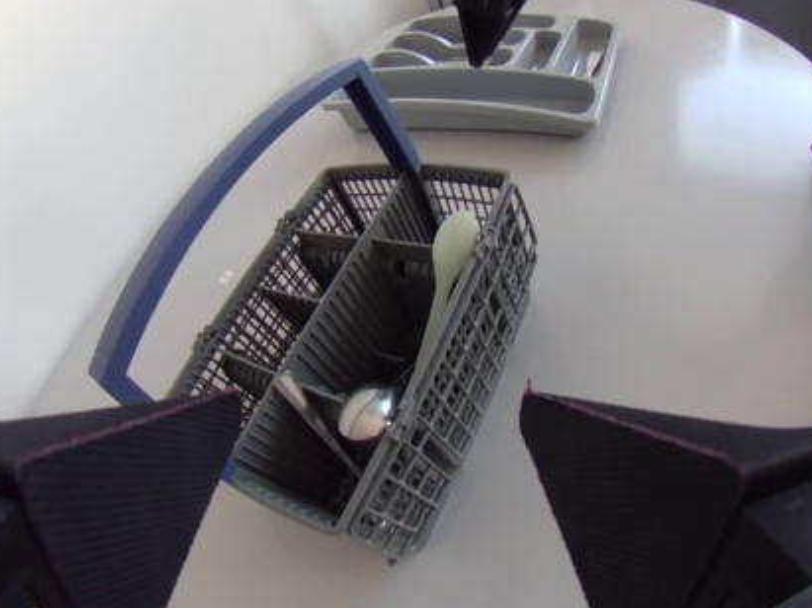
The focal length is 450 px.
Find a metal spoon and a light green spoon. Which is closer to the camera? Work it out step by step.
Metal spoon: at (356, 409), depth ≈ 20.4 cm
Light green spoon: at (453, 261), depth ≈ 24.2 cm
Compare the depths: 20.4 < 24.2
Closer: metal spoon
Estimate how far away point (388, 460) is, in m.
0.184
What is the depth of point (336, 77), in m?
0.215
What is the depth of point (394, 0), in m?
1.068
